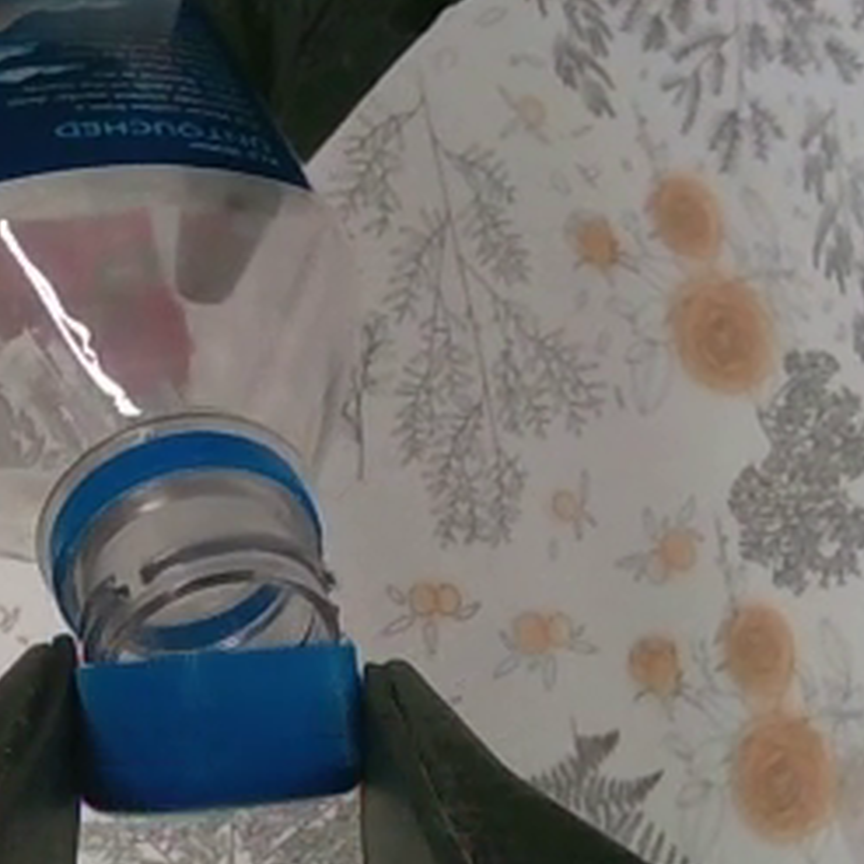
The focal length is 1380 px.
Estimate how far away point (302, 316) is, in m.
0.163
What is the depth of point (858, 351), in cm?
47.9
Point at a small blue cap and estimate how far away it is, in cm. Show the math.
Location: (229, 725)
Opposite edges: (93, 739), (358, 719)
Size in the image = sqrt((358 - 93)^2 + (739 - 719)^2) = 266 px
Actual size ≈ 2.6 cm
Distance from the camera = focal length * actual size / size in the image = 1380 * 2.6 / 266 = 13.5 cm
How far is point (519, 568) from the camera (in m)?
0.425
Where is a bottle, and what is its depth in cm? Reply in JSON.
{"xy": [138, 320], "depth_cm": 15.3}
